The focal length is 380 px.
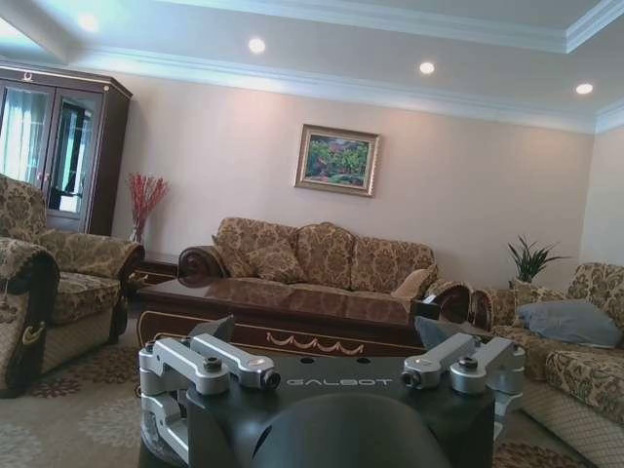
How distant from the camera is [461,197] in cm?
387.8

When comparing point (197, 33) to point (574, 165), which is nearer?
point (197, 33)

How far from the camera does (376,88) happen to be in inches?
152.72

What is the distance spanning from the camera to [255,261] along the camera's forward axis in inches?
131.70

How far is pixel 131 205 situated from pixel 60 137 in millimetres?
858

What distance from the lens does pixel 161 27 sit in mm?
3343

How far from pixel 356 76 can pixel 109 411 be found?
3468mm

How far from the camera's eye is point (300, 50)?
343.4 centimetres

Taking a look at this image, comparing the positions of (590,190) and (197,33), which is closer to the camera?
(197,33)

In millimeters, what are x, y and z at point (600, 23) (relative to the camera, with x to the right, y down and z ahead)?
(1972, -1438, 2569)

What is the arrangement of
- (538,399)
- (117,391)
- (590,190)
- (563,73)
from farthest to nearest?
(590,190) > (563,73) > (538,399) > (117,391)

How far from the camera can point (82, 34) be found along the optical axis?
3.646m

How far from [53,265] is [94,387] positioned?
0.623 meters

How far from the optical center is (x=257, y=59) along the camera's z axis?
12.194ft

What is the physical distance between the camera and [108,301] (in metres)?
2.166

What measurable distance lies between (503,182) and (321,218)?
1895 millimetres

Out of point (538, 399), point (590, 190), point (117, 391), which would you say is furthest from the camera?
point (590, 190)

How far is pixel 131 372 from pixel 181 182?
226.8cm

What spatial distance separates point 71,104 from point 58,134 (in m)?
0.299

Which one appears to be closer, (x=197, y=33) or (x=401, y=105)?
(x=197, y=33)

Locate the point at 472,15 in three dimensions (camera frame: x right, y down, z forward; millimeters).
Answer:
(1216, -1640, 2804)

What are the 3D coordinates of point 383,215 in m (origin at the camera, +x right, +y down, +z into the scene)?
(0.767, -0.210, 3.880)

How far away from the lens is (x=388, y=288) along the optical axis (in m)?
3.480
